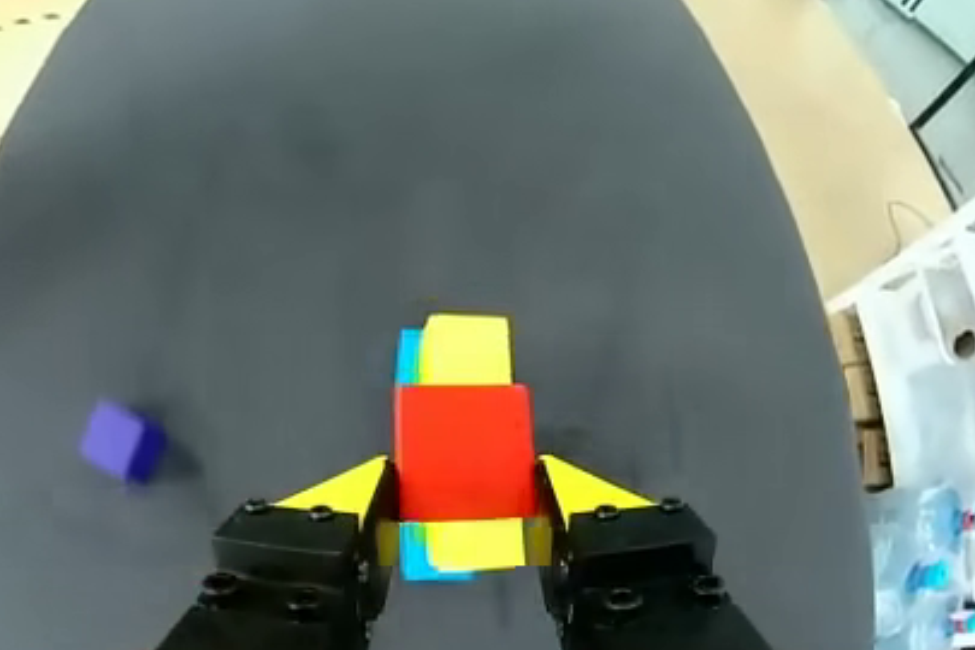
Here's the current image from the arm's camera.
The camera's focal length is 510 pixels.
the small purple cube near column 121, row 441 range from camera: 18.3 centimetres.
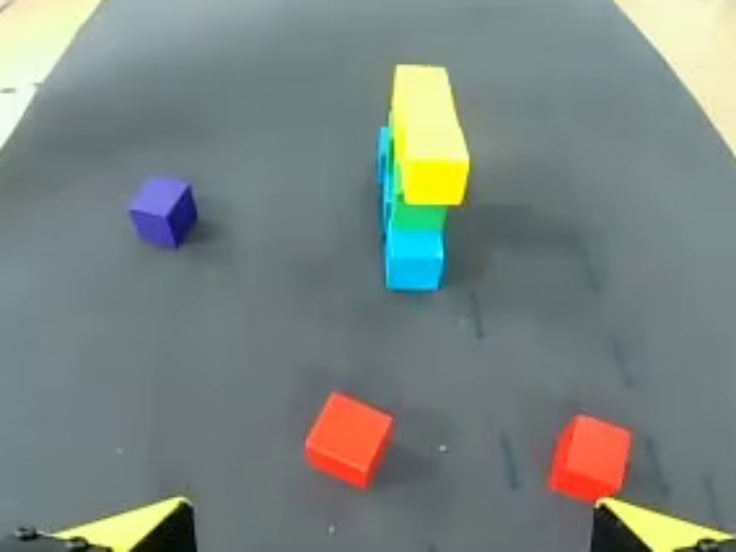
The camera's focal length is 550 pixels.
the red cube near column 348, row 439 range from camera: 23.7 centimetres.
